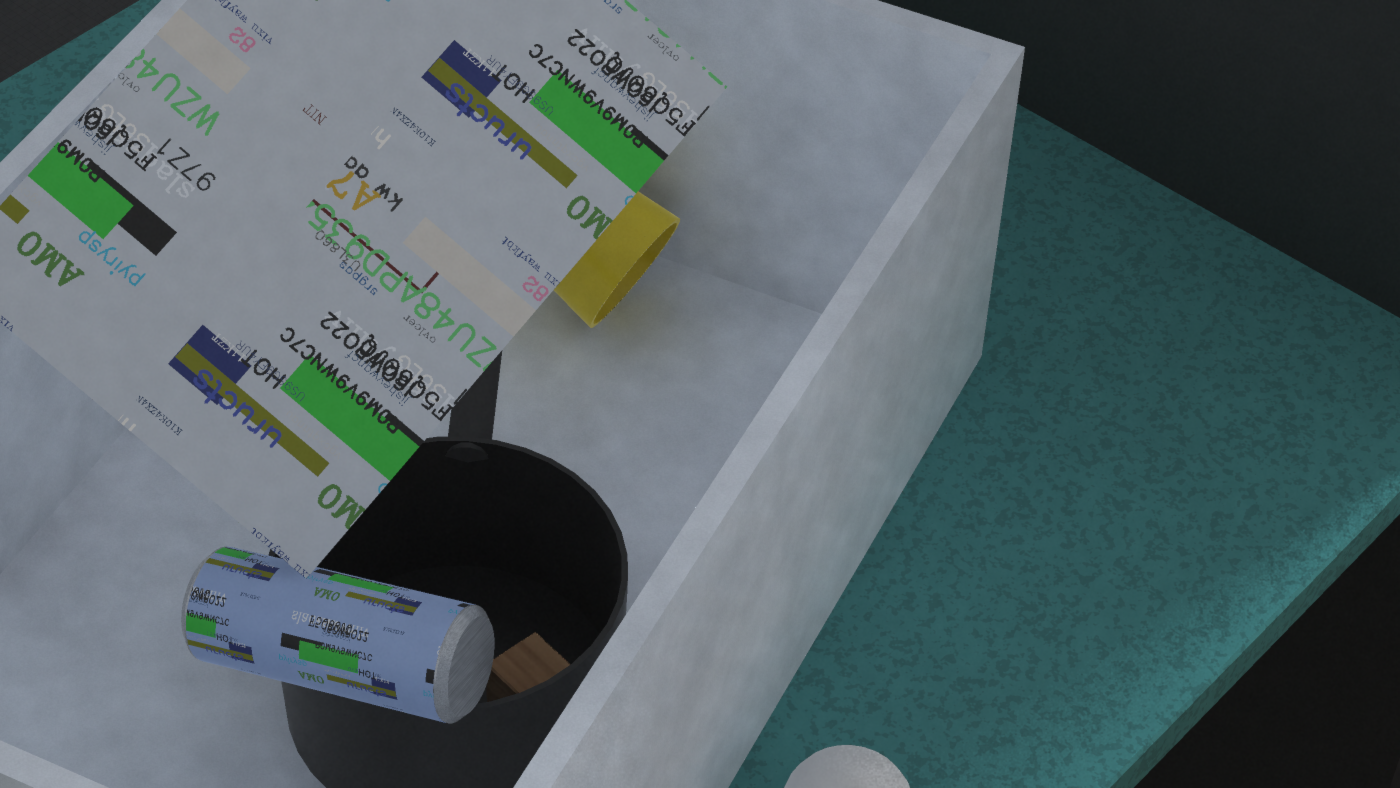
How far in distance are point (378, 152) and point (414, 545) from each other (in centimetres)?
24.2

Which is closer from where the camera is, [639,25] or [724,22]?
[639,25]

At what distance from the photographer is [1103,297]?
1640 millimetres

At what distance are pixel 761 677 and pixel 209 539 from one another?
309 mm

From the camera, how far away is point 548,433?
1.550 metres

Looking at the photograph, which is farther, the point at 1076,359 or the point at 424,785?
the point at 1076,359

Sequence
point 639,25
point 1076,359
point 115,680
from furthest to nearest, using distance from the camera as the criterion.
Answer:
point 1076,359 → point 115,680 → point 639,25

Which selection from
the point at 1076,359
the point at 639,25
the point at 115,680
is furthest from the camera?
the point at 1076,359

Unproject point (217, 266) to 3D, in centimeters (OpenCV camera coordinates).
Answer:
(-21.5, -5.7, 129.1)

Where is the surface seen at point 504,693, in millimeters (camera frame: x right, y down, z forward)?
(-94, 145, 1396)

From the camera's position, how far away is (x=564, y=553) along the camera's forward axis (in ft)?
4.735

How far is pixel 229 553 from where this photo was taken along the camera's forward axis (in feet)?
4.264

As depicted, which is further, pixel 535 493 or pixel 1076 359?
pixel 1076 359

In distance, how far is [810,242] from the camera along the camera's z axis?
1.587 m

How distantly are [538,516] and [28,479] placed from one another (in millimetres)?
262

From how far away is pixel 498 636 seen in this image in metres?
1.447

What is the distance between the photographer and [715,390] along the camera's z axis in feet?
5.172

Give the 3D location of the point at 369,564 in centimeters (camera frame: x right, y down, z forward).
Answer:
(-16.7, 8.6, 145.7)

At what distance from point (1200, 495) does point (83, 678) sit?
0.587 meters

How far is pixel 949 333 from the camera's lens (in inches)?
59.42

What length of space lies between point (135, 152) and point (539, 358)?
35.2cm

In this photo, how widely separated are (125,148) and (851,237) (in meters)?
0.440

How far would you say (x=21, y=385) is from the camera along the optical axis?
1427 mm
